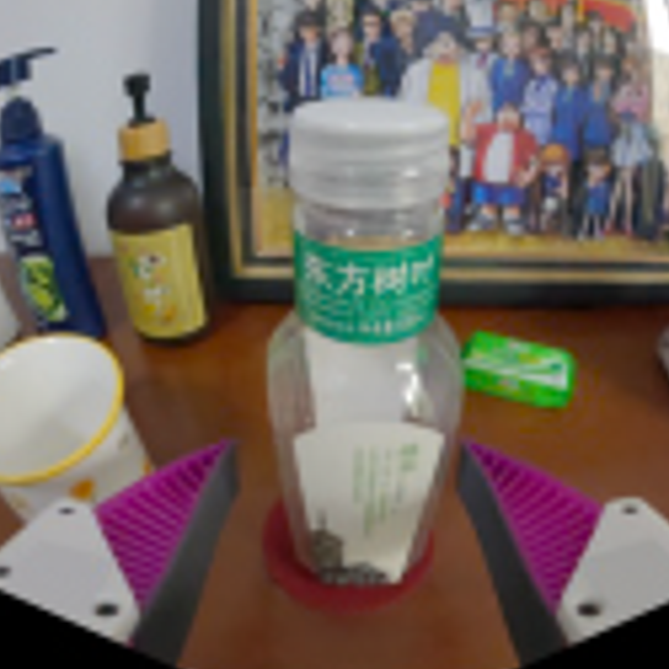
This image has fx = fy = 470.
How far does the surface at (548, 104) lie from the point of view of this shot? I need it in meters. about 0.315 m
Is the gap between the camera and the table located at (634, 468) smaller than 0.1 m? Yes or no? no
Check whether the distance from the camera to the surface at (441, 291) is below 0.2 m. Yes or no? no
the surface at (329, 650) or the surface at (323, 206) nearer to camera the surface at (323, 206)
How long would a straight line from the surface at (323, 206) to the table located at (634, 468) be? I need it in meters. about 0.268 m
